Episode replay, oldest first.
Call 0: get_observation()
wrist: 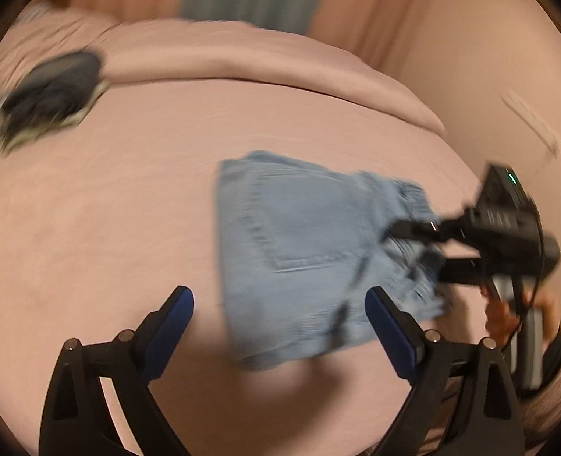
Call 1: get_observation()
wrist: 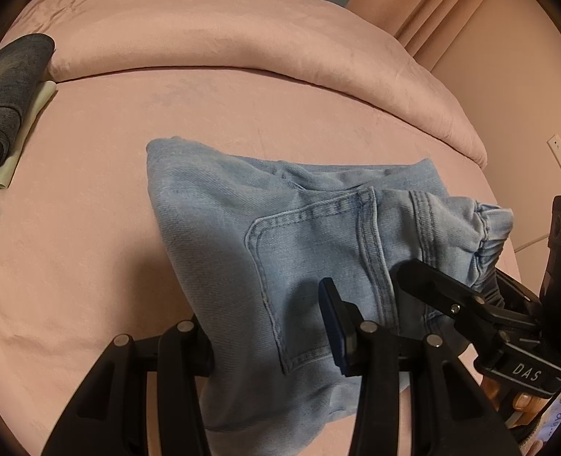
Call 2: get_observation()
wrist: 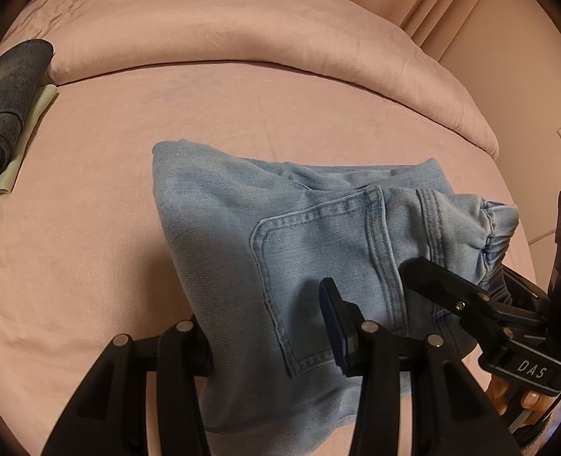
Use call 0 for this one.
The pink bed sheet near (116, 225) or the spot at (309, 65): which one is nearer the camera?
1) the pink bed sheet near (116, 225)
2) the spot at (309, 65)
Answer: 1) the pink bed sheet near (116, 225)
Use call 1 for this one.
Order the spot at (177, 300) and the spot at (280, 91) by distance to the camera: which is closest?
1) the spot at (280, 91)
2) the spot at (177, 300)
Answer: 2) the spot at (177, 300)
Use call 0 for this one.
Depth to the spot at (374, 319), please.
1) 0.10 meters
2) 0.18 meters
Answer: 1) 0.10 meters
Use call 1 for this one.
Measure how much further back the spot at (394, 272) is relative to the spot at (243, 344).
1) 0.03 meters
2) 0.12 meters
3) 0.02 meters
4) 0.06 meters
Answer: 1) 0.03 meters
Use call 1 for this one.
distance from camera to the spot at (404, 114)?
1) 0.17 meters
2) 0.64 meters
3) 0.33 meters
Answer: 3) 0.33 meters
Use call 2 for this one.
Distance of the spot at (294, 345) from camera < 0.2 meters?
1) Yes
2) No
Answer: 1) Yes
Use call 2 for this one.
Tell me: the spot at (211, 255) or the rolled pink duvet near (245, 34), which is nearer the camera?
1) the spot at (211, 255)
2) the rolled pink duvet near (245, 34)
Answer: 1) the spot at (211, 255)
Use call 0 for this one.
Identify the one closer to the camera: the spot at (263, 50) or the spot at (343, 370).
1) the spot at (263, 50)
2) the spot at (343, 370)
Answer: 2) the spot at (343, 370)
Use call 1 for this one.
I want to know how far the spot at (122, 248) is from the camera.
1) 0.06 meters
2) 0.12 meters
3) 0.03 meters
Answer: 2) 0.12 meters
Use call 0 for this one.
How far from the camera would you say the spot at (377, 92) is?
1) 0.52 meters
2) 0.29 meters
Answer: 1) 0.52 meters
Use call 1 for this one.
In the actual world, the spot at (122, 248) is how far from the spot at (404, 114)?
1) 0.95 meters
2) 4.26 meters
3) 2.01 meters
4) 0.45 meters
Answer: 4) 0.45 meters
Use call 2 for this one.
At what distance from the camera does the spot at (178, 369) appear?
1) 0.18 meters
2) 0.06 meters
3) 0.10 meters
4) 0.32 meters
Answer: 2) 0.06 meters
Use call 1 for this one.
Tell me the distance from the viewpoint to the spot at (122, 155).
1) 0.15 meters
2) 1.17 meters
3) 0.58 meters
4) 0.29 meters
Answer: 1) 0.15 meters
